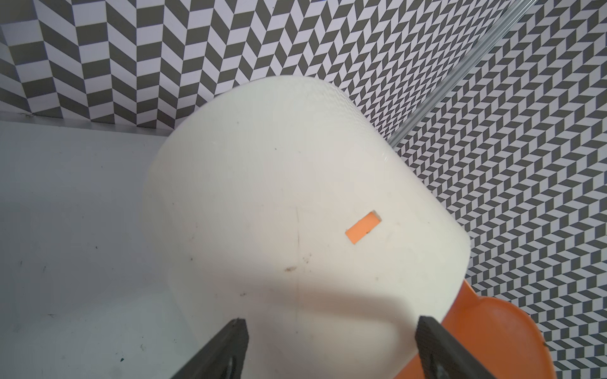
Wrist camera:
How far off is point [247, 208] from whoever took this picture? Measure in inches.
Roughly 4.5 in
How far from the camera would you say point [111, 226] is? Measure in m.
Roughly 0.246 m
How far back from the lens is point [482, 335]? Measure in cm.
Roughly 18.8 cm
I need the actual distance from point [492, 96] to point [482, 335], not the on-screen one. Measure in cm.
Roughly 68.3 cm
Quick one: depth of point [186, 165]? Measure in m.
Roughly 0.124 m
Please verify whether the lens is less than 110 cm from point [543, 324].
Yes
